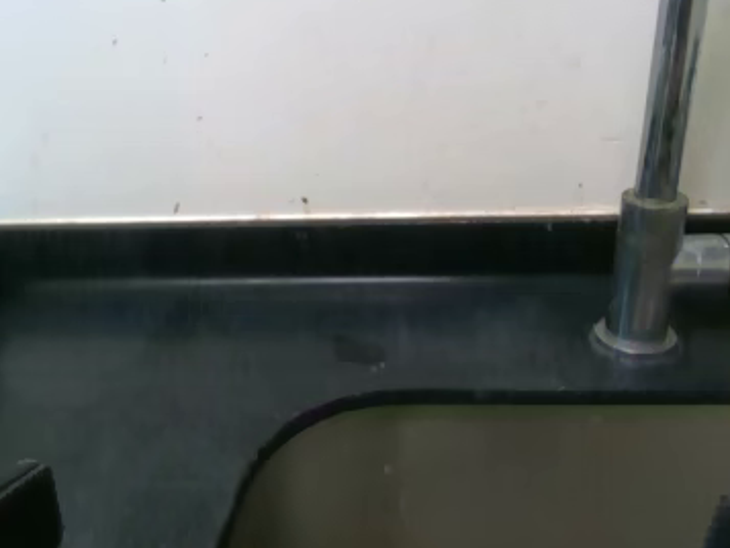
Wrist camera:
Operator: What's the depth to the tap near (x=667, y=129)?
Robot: 14.8 in
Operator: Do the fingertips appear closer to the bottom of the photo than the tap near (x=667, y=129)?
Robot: yes
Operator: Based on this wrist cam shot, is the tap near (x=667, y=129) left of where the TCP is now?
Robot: no
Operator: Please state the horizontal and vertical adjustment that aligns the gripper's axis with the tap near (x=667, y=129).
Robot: right 6.1 in, down 1.1 in
